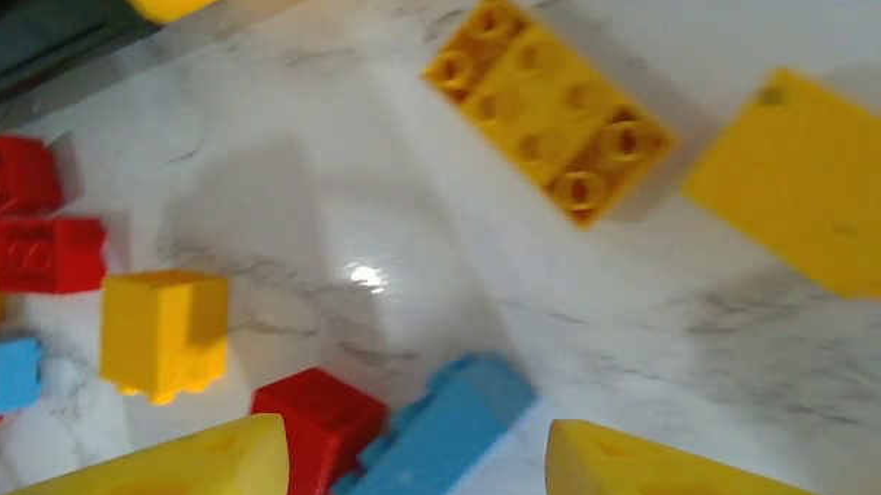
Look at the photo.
[request] After a forward step of 4 cm, would the gripper's fingertips sit short of the flat yellow brick at (546, 102)?
[reply] yes
[request] Pick the flat yellow brick at (546, 102) as your reference: is the red brick at (320, 432) to the left or to the right in the frame?
[reply] left
[request] Imagine sliding the flat yellow brick at (546, 102) to where the tilted blue brick at (436, 453) is: how far left/right, up/down and forward/back does it go, by the camera's axes?
[reply] 2.8 cm left, then 9.0 cm down, then 0.2 cm forward
[request] As seen in the frame, should the flat yellow brick at (546, 102) be carried up or down to reach the red brick at (320, 432)?
[reply] down
